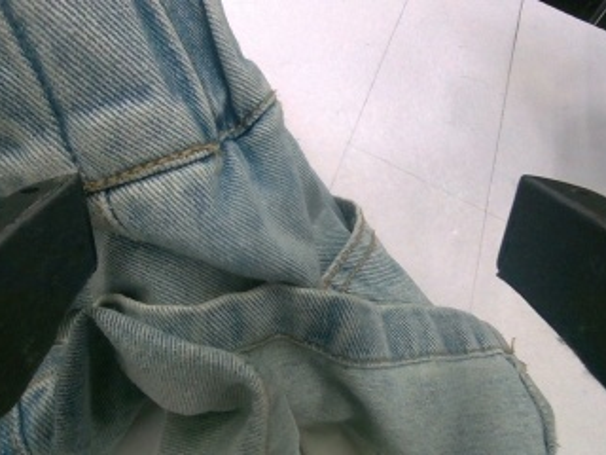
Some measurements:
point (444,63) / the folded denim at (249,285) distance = 10 in
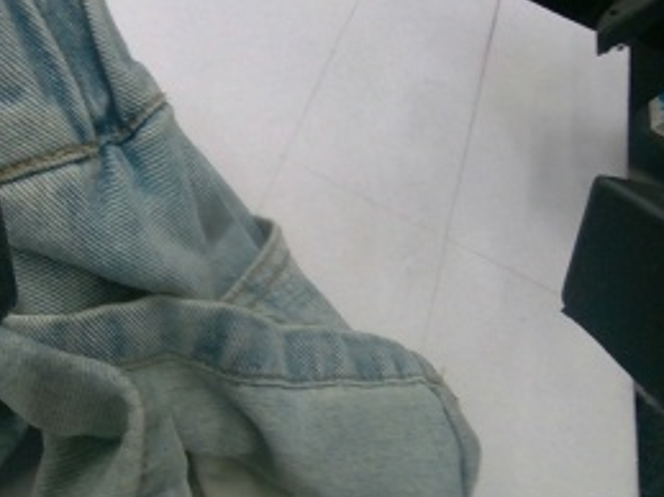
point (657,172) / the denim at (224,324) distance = 32 in
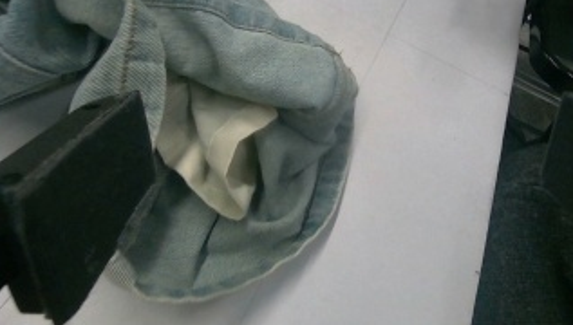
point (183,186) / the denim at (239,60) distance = 3 in
